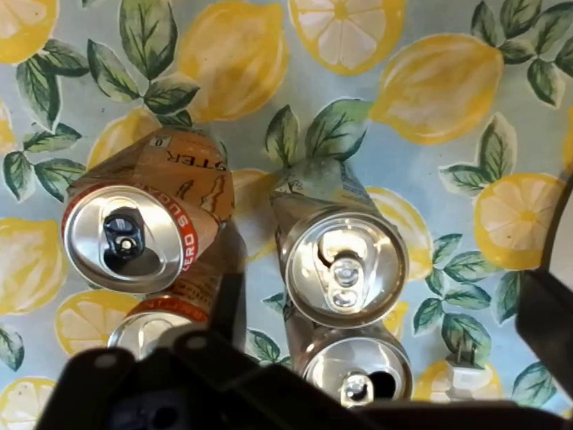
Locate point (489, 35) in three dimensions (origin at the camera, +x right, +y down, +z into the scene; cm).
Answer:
(13.5, -11.9, 34.0)

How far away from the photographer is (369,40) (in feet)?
1.113

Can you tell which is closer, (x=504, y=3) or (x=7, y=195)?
(x=504, y=3)

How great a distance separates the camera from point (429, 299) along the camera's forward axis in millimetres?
390

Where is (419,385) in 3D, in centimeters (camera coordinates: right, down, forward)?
(10.8, 13.9, 41.1)

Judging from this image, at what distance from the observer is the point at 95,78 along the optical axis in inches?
13.44

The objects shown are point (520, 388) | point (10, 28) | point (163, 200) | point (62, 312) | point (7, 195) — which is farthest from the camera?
point (520, 388)

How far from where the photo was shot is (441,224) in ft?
1.228

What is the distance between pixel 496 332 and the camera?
399 mm

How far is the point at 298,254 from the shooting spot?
0.217 metres

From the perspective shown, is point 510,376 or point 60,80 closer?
point 60,80

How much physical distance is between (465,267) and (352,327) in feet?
0.626

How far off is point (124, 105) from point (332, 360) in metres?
0.223

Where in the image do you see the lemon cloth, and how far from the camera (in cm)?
[231, 57], 34.0 cm

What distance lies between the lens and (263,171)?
0.360 m

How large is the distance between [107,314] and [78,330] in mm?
28

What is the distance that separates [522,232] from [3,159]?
37.4 cm

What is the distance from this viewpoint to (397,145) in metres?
0.358
